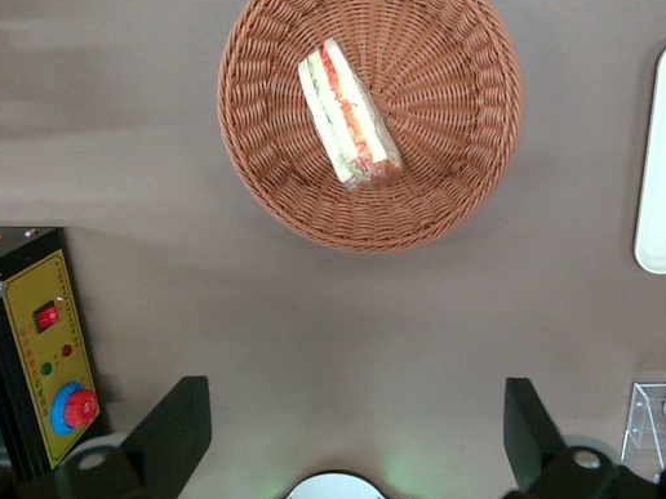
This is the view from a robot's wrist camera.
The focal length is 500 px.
Question: gripper to the sandwich at pixel (350, 116) move?? left right up down fwd back
Round it. Write numbers in words.
Answer: left one inch, up four inches, forward twelve inches

